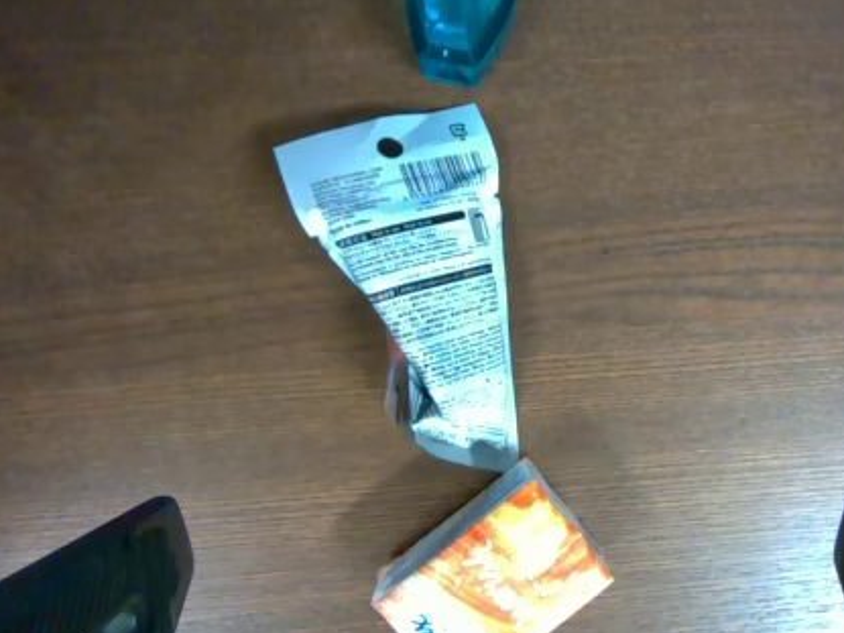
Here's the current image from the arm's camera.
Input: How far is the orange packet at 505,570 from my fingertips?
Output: 15.2cm
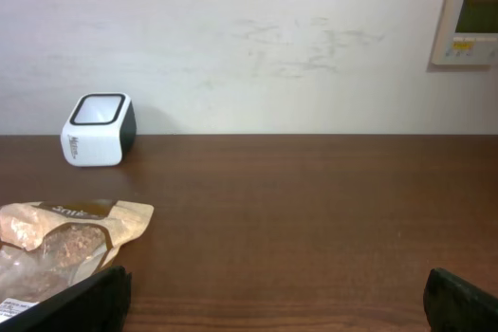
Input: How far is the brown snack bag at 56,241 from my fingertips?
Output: 29.9cm
